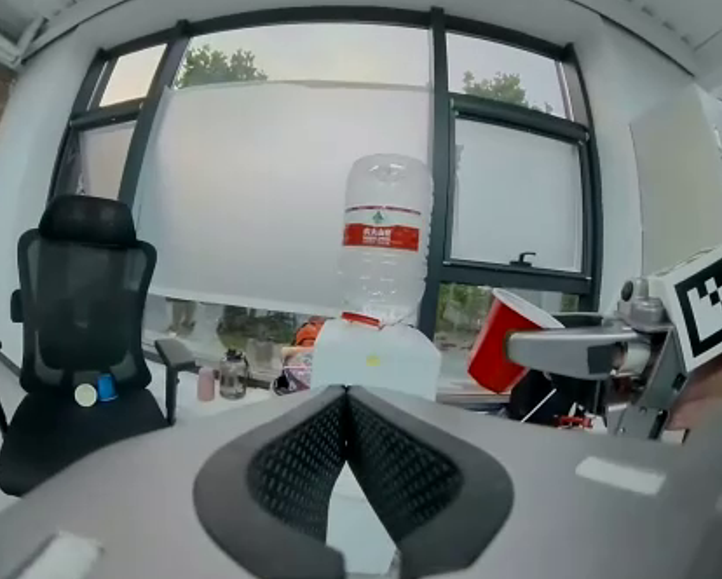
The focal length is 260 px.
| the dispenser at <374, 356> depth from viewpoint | 56.6cm. |
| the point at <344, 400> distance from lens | 10.6cm. |
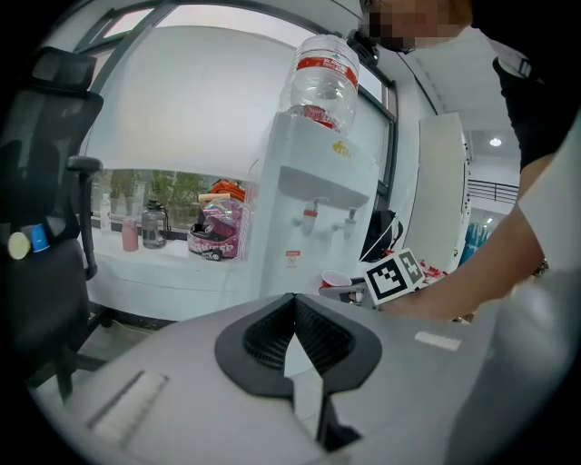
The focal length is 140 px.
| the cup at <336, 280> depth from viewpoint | 33.2cm. |
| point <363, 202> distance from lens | 30.2cm. |
